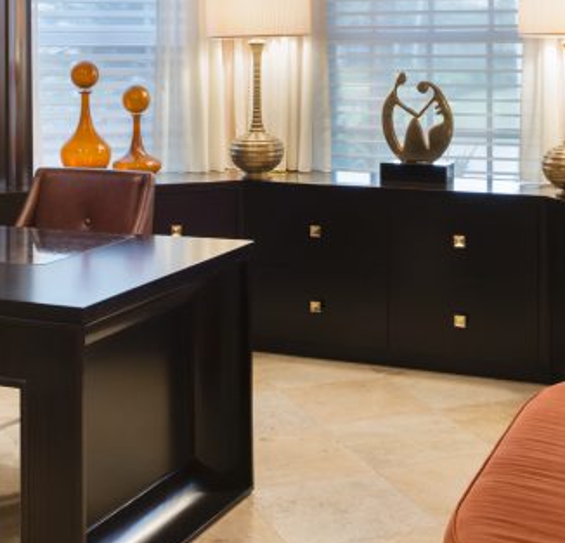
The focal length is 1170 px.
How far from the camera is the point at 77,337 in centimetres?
267

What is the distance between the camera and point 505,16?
493cm

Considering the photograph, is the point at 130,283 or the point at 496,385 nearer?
the point at 130,283

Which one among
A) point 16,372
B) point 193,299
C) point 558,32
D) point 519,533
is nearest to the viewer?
point 519,533

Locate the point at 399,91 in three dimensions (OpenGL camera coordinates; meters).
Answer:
(0.52, 0.81, -5.19)

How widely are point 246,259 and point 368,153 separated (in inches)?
80.1

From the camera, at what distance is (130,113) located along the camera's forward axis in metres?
5.20

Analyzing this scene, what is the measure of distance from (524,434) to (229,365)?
1020mm

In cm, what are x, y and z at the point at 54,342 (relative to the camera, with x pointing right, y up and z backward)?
(-51, -16, -269)

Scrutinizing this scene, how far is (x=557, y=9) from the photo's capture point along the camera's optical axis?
13.7 ft

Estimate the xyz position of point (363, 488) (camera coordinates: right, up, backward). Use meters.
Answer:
(0.24, -0.63, -3.54)

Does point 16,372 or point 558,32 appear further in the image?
point 558,32

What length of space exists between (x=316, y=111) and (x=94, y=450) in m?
2.58

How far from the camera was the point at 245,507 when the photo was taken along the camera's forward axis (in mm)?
3415

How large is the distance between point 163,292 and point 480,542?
3.88 ft

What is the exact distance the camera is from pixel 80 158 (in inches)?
182

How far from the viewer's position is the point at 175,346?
3.39 metres

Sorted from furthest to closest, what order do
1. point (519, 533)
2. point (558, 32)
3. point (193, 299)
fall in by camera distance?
1. point (558, 32)
2. point (193, 299)
3. point (519, 533)

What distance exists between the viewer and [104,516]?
3127 mm

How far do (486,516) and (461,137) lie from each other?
3.08 meters

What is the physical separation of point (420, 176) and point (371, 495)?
1616 mm

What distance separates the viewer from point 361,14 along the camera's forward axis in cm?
519

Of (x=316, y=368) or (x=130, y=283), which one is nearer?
(x=130, y=283)
